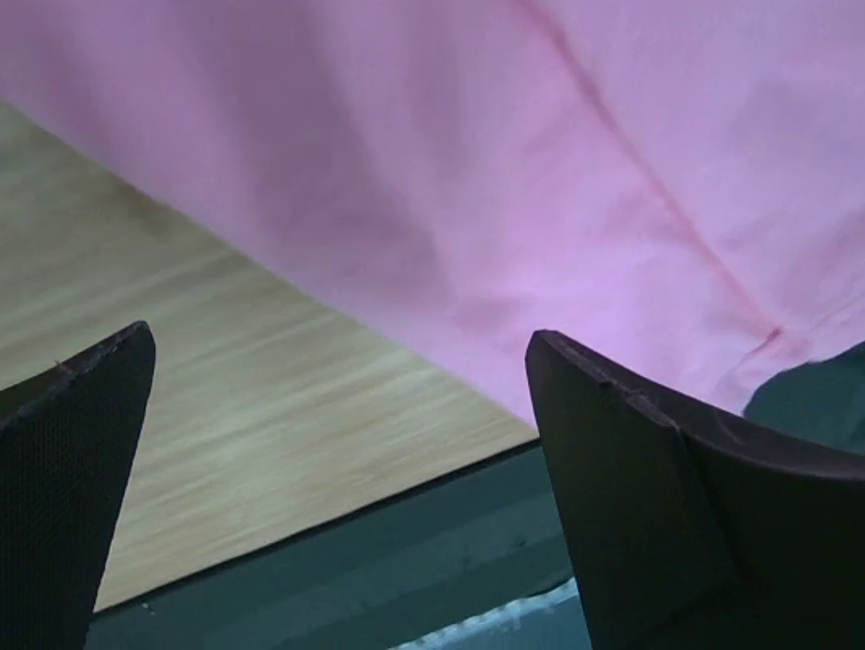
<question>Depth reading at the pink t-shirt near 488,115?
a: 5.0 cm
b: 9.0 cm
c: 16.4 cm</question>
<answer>c</answer>
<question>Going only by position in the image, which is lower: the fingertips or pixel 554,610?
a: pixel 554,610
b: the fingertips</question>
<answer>a</answer>
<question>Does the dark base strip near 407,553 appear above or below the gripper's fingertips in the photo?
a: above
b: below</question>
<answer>b</answer>
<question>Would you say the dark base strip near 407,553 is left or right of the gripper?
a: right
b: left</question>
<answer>a</answer>
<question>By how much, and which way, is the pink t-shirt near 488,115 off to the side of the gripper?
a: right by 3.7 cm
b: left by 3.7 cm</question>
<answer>a</answer>
